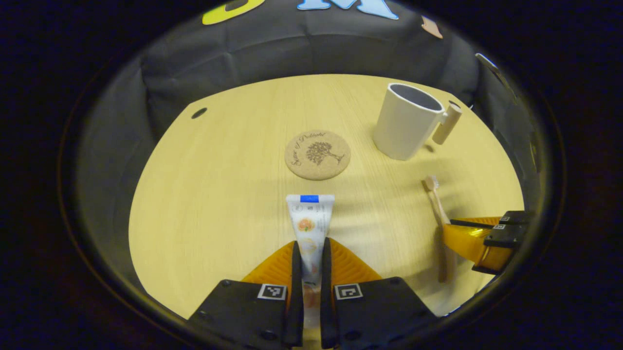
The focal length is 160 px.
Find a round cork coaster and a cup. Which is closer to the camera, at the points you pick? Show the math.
Round cork coaster: at (317, 149), depth ≈ 22.9 cm
Cup: at (412, 114), depth ≈ 14.4 cm
Depths: 14.4 < 22.9
Closer to the camera: cup
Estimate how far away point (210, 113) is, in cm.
33.1
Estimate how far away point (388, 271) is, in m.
0.135
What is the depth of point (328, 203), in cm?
13.0
